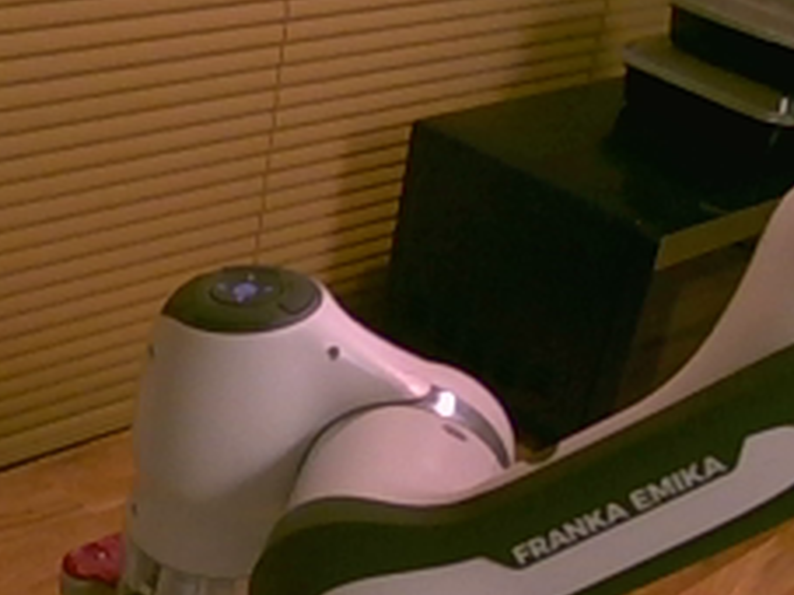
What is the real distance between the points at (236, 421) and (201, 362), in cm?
3.0
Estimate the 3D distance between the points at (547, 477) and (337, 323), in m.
0.135
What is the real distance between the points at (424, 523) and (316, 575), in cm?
4.7
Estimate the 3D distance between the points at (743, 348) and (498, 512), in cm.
10.4
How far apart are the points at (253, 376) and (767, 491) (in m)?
0.210
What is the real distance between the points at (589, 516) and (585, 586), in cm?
3.1
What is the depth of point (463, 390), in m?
0.627
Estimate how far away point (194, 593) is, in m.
0.661
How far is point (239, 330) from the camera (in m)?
0.591
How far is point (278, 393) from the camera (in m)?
0.601
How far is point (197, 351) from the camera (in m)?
0.600
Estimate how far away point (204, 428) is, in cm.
61.0
